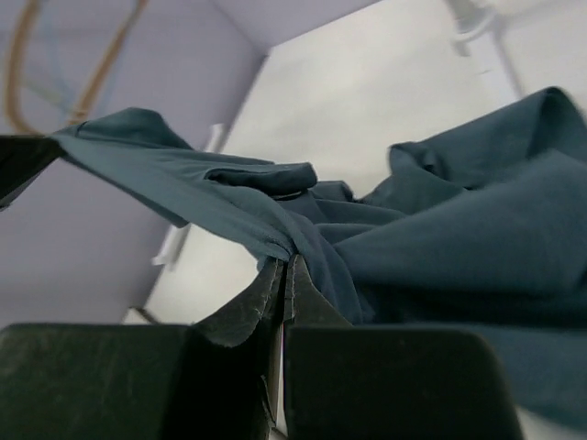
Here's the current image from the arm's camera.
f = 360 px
I need the actual distance from point [30, 64] to point [51, 178], not the on-screen one.
[a] 0.10 m
[b] 0.20 m
Answer: [b]
Does point [30, 64] appear closer to the camera than point [542, 379] in this picture?
[a] No
[b] Yes
Answer: [a]
How far away from the viewer does point [41, 64] sit?
[a] 0.36 m
[b] 0.65 m
Answer: [b]
distance camera point [71, 310]
[a] 0.72 m
[b] 0.50 m
Answer: [a]
please estimate depth for point [68, 265]
[a] 3.19 m
[b] 0.71 m
[c] 1.50 m
Answer: [b]
Let me know the depth of point [51, 178].
[a] 1.38 m
[b] 0.68 m
Answer: [b]
